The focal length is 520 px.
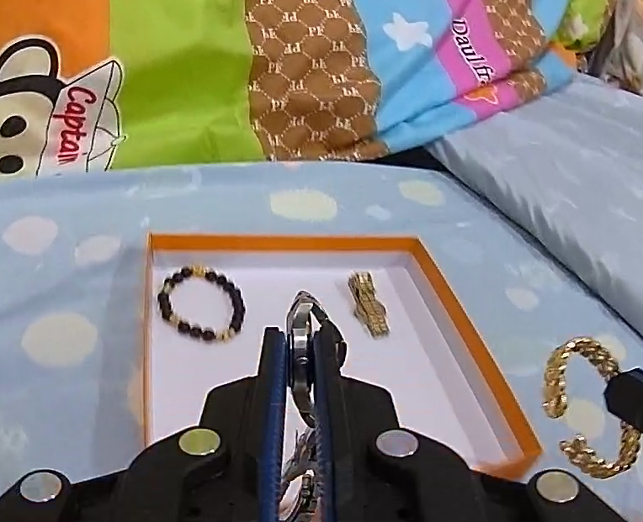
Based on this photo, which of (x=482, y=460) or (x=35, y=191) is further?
(x=35, y=191)

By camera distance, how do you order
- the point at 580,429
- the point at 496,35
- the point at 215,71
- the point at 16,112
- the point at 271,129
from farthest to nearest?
the point at 496,35 > the point at 271,129 > the point at 215,71 > the point at 16,112 > the point at 580,429

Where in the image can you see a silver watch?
(303,326)

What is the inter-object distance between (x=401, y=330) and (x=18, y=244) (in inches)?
11.48

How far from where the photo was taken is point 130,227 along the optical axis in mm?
388

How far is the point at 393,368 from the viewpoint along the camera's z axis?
13.22 inches

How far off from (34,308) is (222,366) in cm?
13.2

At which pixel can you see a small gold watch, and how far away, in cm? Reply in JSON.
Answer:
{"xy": [368, 303], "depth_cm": 37.2}

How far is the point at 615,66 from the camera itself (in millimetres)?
1046

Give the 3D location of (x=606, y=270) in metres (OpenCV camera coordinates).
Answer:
(0.262, 0.014, 0.427)

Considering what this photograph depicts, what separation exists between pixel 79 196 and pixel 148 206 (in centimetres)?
6.2

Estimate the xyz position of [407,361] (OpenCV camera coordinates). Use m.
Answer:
(0.058, 0.068, 0.344)

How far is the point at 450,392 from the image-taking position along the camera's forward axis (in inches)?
12.86

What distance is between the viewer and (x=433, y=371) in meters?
0.34

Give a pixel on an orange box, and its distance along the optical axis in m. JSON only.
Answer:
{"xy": [469, 339], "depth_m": 0.338}

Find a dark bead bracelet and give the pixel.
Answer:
(202, 305)

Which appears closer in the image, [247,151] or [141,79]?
[141,79]

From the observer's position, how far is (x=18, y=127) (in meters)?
0.39

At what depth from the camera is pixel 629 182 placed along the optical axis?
57.9cm

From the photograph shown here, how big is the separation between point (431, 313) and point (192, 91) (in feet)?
1.00

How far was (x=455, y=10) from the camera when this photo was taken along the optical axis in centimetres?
62.0
